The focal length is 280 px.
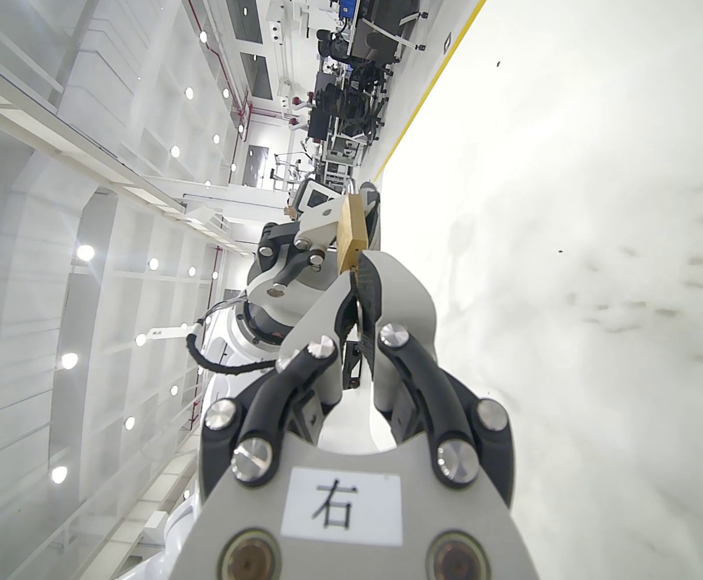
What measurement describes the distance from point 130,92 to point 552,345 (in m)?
4.977

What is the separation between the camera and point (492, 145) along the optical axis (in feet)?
0.791

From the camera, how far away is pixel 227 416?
0.222 ft

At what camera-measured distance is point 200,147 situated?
522.0 cm

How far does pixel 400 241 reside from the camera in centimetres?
48.1

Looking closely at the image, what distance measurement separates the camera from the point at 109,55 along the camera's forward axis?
2.743 m

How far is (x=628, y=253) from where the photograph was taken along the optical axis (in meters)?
0.130

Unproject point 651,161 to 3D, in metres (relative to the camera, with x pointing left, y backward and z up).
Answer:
(-0.142, -0.118, 0.060)

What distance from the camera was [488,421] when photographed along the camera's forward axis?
2.67 inches

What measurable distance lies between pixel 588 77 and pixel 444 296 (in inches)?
8.56

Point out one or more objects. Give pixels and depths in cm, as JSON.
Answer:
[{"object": "brass lock", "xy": [351, 232], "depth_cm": 12.8}]

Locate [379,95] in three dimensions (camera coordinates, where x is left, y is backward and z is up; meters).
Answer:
(-0.463, -4.187, 3.129)

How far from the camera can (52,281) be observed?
9.276 ft

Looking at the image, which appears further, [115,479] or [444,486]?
[115,479]

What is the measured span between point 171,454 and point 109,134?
5468 mm

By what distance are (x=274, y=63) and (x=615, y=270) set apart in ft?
23.666

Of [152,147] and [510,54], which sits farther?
[152,147]

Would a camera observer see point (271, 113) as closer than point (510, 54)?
No
